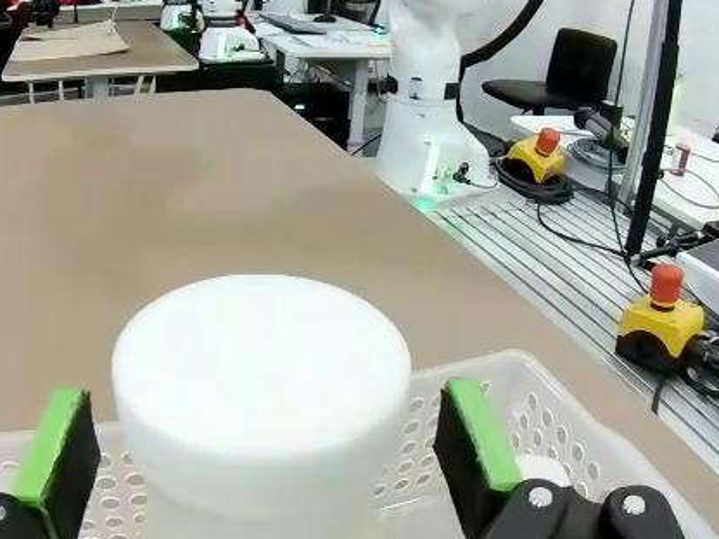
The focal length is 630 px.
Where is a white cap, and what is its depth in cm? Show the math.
Pixel: (261, 386)
Edge pixels: (116, 395), (407, 395)
Size in pixels = 407 − 116 = 291 px
Physical size ≈ 5.1 cm
Distance from the camera = focal length × physical size / size in pixels = 630 × 5.1 / 291 = 11.0 cm
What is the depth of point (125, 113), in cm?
89.4
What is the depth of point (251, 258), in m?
0.505
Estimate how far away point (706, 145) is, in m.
1.208
